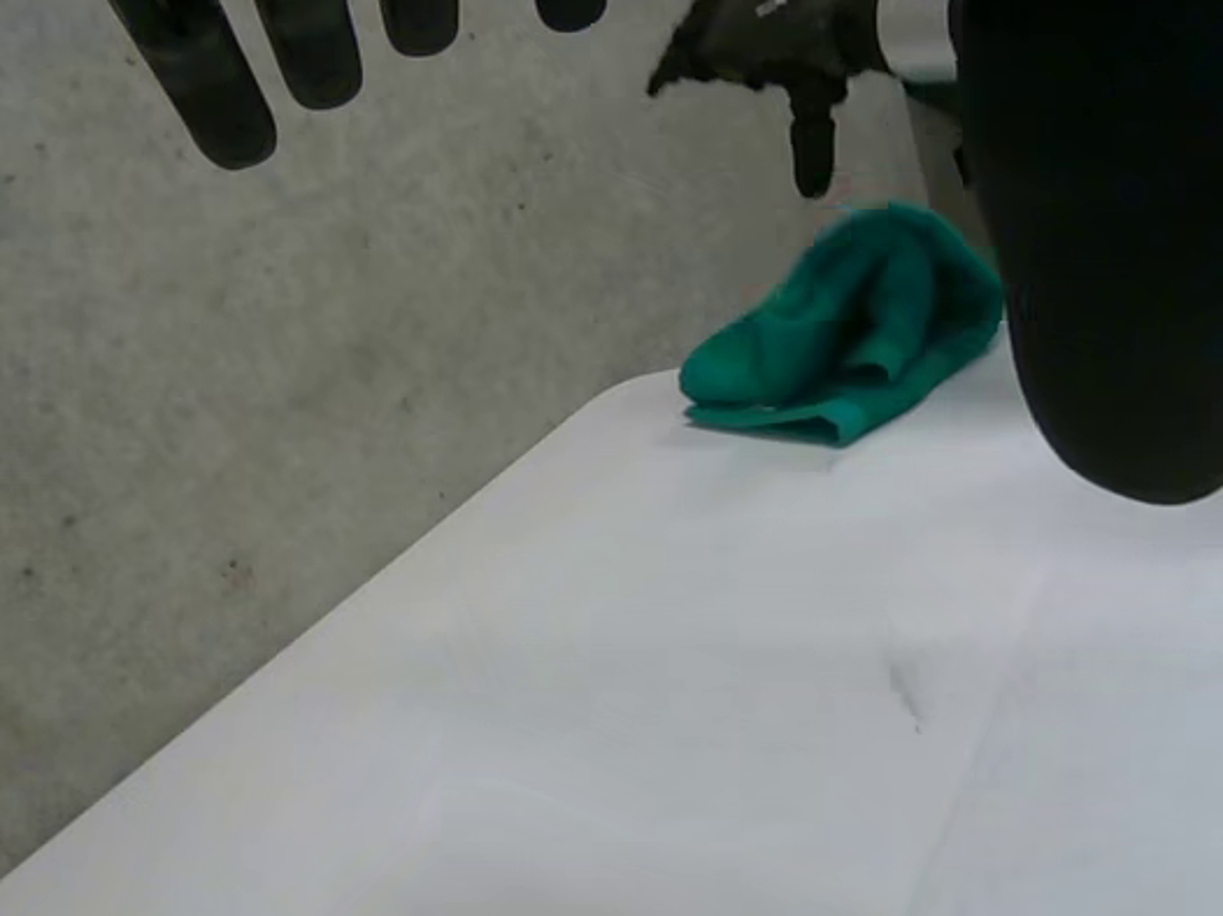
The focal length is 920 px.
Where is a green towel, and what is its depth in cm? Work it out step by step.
Location: (887, 305)
Edge pixels: (753, 429), (961, 240)
Size in pixels = sqrt((961 - 753)**2 + (429 - 240)**2) = 281 px
Actual size ~ 19.5 cm
Distance = focal length * actual size / size in pixels = 920 * 19.5 / 281 = 63.8 cm
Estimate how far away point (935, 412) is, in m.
0.559
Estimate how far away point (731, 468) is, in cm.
61.8
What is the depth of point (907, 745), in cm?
32.6
